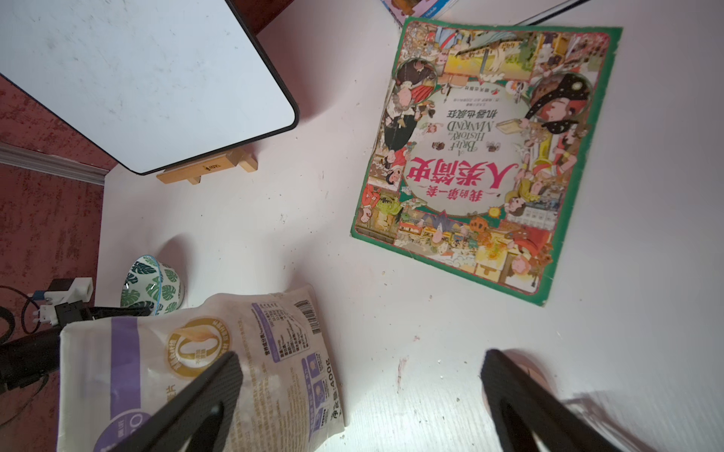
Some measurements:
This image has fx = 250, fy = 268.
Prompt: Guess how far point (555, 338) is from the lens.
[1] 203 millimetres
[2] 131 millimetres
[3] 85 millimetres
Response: [1] 203 millimetres

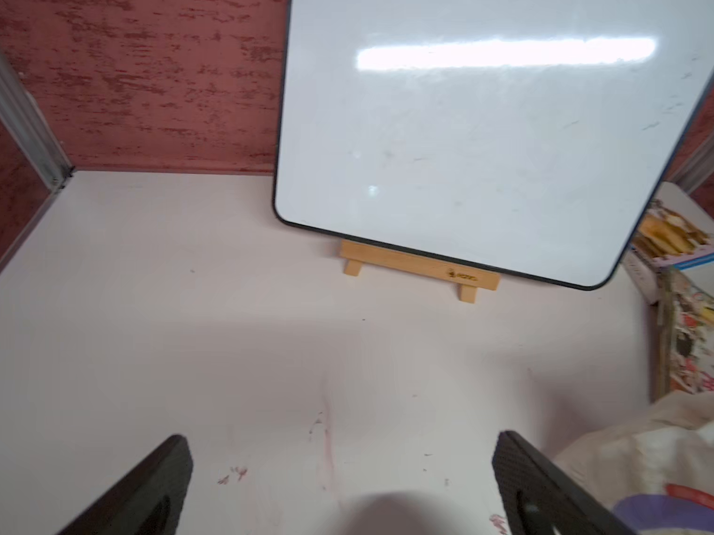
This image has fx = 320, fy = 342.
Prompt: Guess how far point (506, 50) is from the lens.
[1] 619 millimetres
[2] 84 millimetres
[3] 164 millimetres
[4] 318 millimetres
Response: [4] 318 millimetres

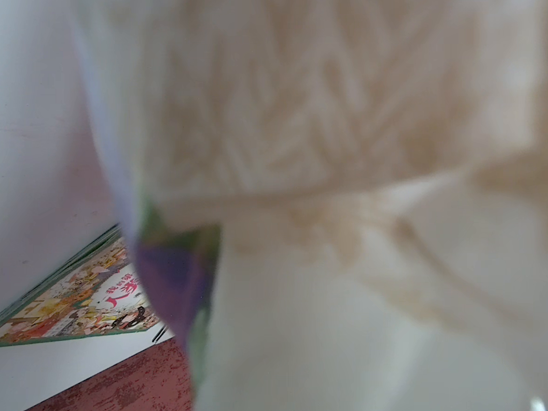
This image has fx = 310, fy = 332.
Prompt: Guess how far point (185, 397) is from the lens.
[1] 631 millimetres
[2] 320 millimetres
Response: [1] 631 millimetres

